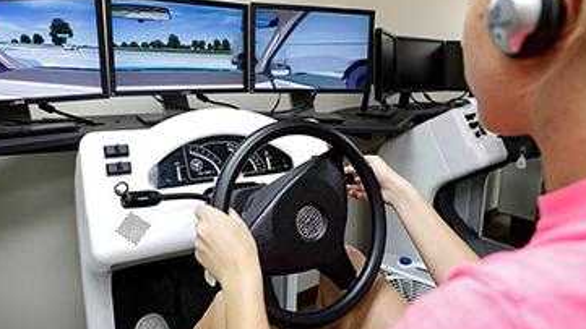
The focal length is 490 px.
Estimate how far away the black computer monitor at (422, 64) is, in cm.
216.9
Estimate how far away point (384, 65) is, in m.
2.045
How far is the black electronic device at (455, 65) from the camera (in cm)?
227.0
